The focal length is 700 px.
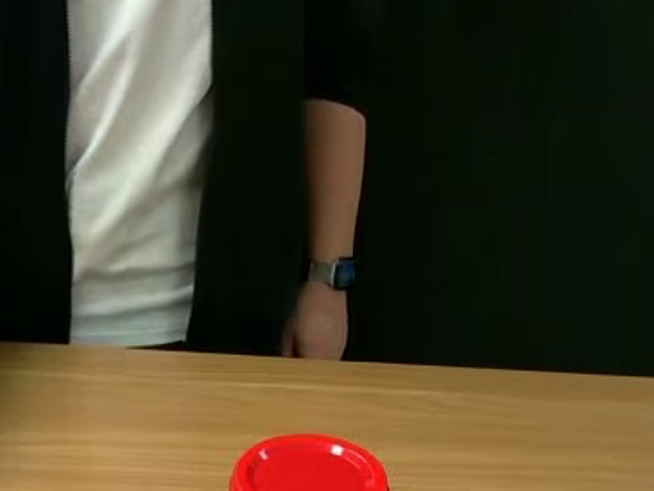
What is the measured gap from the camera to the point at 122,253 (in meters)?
0.673

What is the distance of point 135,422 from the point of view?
1.693 feet

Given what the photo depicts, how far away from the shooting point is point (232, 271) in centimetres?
69.5

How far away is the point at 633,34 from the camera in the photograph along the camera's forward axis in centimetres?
86.8

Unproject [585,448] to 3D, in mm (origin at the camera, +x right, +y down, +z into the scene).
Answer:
(193, 153, 521)

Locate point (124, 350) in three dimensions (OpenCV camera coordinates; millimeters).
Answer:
(-191, 99, 641)

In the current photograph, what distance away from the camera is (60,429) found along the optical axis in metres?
0.497

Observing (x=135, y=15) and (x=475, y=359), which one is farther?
(x=475, y=359)

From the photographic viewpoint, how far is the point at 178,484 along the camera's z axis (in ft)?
1.452

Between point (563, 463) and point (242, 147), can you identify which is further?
point (242, 147)

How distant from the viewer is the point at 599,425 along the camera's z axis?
557mm

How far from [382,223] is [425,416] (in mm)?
359

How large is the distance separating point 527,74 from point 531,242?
0.692 ft

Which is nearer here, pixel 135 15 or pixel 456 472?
pixel 456 472

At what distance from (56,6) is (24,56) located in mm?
52

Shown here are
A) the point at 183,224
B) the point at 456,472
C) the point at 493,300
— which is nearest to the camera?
the point at 456,472

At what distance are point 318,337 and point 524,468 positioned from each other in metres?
0.304

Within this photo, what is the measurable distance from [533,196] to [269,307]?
388mm

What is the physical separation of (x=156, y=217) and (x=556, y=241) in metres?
0.527

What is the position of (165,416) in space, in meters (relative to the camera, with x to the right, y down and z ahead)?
(-0.125, 0.133, 0.526)

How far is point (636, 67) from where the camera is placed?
2.877ft

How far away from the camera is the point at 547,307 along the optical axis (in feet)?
3.112

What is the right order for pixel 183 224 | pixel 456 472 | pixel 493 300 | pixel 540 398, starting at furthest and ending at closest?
pixel 493 300 > pixel 183 224 > pixel 540 398 > pixel 456 472
